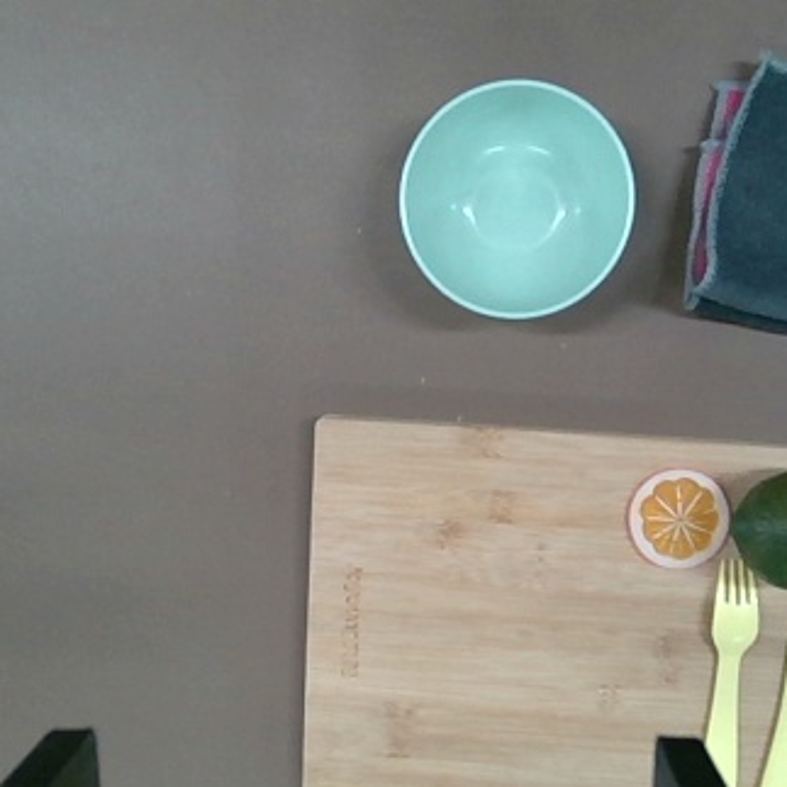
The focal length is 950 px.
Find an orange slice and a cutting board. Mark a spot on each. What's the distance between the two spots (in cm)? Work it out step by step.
Orange slice: at (676, 520), depth ≈ 53.2 cm
Cutting board: at (503, 656), depth ≈ 55.3 cm
Offset across the image ≈ 12.7 cm
Depth offset = 55.3 - 53.2 = 2.1 cm
Straight-line distance = √(offset across the image² + depth offset²) = √(12.7² + 2.1²) = 12.9 cm
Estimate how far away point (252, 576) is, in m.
0.570
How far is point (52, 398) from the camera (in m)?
0.563
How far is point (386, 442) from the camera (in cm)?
54.1
